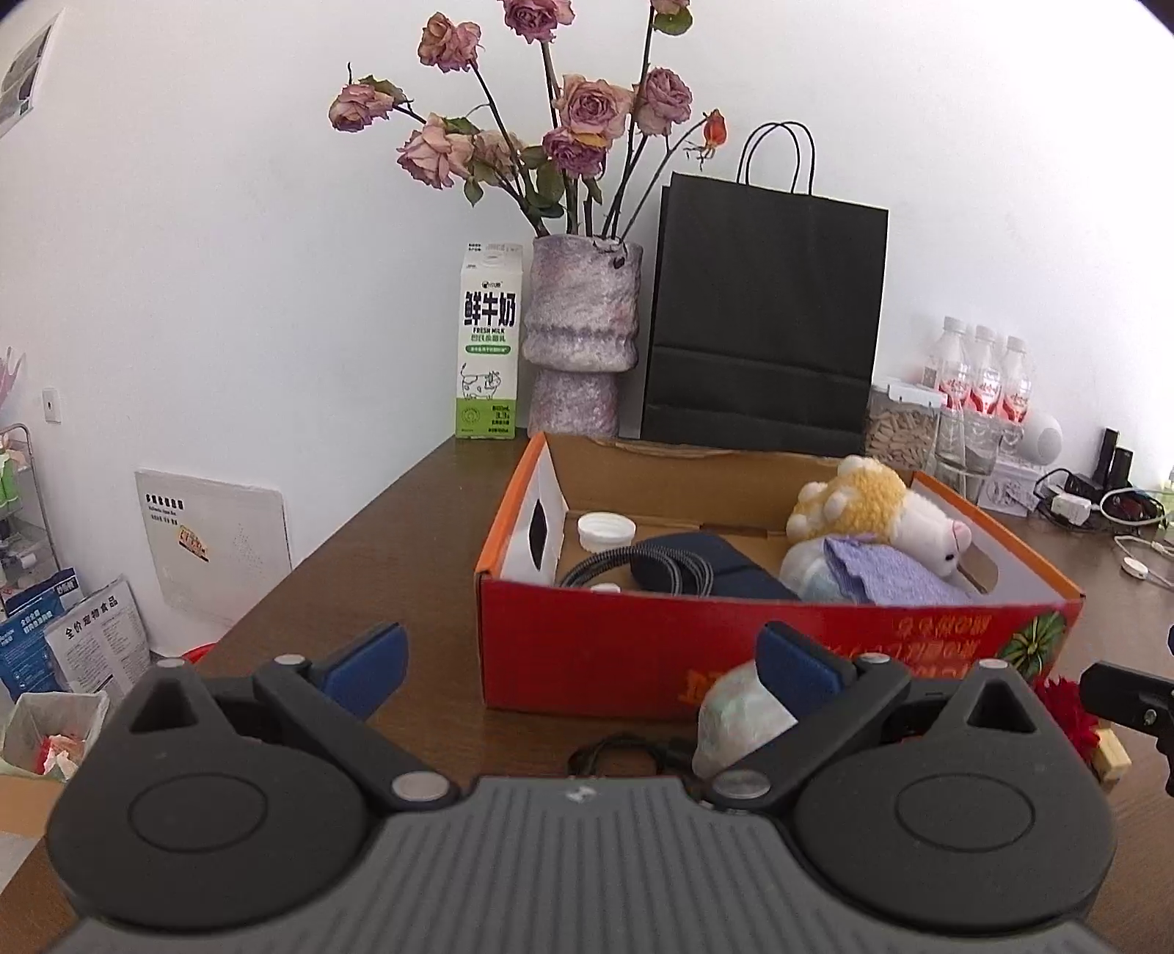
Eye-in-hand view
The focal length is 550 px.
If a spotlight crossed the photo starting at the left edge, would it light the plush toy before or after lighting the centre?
after
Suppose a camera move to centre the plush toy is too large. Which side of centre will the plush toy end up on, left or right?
left
